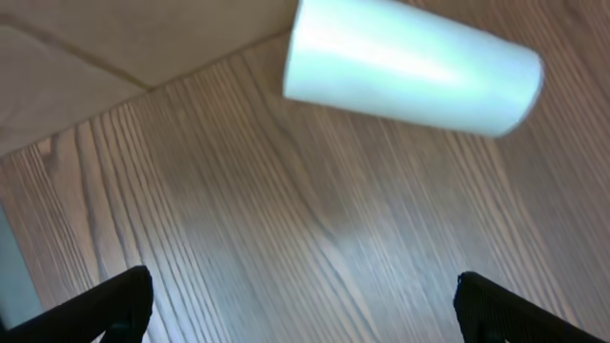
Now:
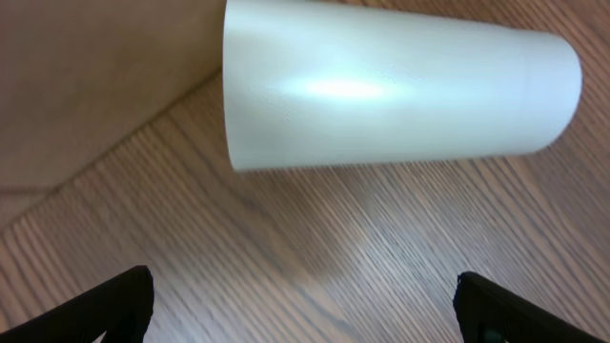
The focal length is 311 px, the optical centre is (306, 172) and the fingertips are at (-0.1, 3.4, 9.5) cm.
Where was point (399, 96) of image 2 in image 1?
[405, 69]
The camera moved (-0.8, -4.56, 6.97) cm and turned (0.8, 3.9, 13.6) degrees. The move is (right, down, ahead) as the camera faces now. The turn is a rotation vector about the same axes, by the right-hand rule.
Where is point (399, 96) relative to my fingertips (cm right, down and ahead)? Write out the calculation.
Same point in image 1: (405, 69)
Lens distortion: small
Without the rotation = (405, 69) rotated by (-0.8, -3.9, -13.6) degrees = (356, 58)
Parallax in x = 356 − 399 = -43 px
Pixels from centre = 356 − 306 = 50 px
Depth = (focal length × move right − pixels from centre × move ahead) / parallax = (311 × (-0.8) − 50 × 6.97) / (-43) = (-248.8 − 348.5) / (-43) = -597.3 / (-43) = 13.9 cm
Right of the camera = (x − centre x) × depth / focal length = (399 − 306) × 13.9 / 311 = 4.2 cm
Down from the camera = (y − centre y) × depth / focal length = (96 − 172) × 13.9 / 311 = -3.4 cm
Offset = (right, down, depth) − fingertips = (4.2, -3.4, 13.9) − (-0.1, 3.4, 9.5) = (4.3, -6.8, 4.4) cm
Between the fingers? no
